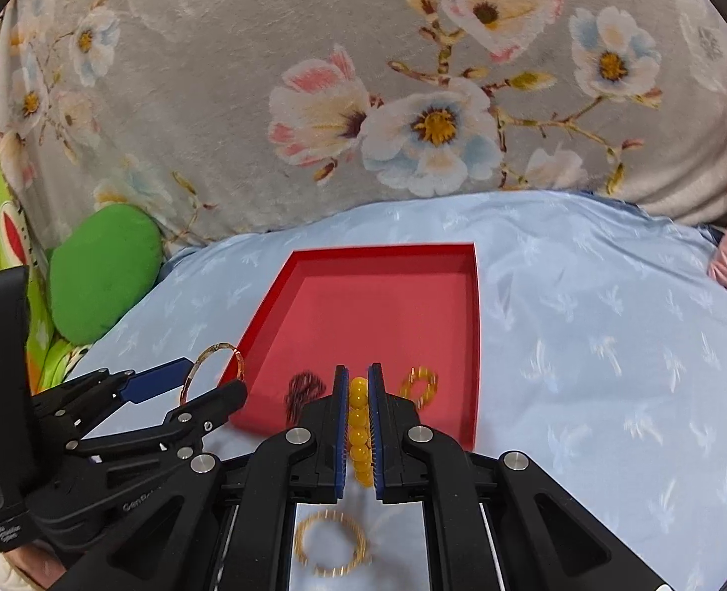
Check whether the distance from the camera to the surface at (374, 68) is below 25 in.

yes

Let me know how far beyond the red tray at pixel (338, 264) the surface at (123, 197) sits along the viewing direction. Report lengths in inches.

5.7

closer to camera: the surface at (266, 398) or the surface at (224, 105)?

surface at (266, 398)

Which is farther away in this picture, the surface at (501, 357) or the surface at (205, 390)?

surface at (205, 390)

